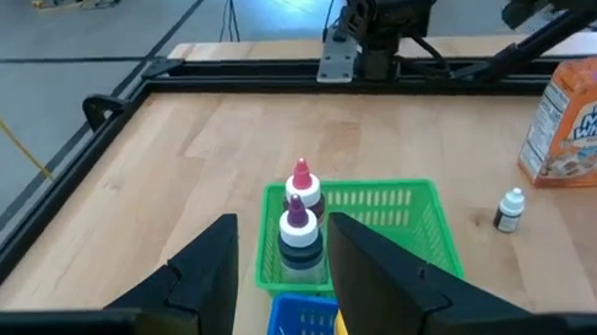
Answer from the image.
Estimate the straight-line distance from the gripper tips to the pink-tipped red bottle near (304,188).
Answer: About 19.5 cm straight-line.
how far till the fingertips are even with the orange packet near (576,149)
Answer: 24.5 cm in the pointing direction.
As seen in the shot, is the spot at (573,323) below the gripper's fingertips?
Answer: Yes.
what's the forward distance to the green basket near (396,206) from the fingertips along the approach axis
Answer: It's 23.3 cm.
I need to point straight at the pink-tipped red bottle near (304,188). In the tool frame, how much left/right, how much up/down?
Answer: It's 3.5 cm right and 6.9 cm down.
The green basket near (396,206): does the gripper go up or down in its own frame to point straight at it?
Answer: Shift down.
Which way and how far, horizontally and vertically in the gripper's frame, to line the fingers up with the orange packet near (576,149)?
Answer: Go 29.4 cm right and 6.0 cm down.
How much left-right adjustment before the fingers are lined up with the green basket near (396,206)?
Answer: Just about 13.0 cm right.
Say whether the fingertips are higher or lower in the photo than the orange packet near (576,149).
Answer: In the photo, the fingertips appear lower than the orange packet near (576,149).
